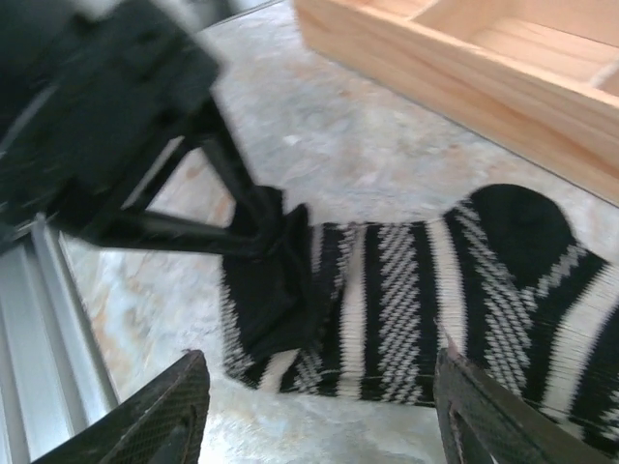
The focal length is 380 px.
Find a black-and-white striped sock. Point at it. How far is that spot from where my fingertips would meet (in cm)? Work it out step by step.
Where the fingertips would meet: at (321, 370), depth ≈ 9.5 cm
Black-and-white striped sock: at (336, 316), depth ≈ 17.0 cm
Ahead = object depth - fingertip depth = 17.0 - 9.5 = 7.5 cm
Right of the fingertips ≈ 0.8 cm
Down from the fingertips ≈ 0.3 cm
Total distance = sqrt(ahead^2 + right^2 + down^2) = sqrt(7.5^2 + 0.8^2 + 0.3^2) = 7.5 cm
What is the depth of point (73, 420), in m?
0.181
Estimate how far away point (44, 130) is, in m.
0.080
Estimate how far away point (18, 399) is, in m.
0.194
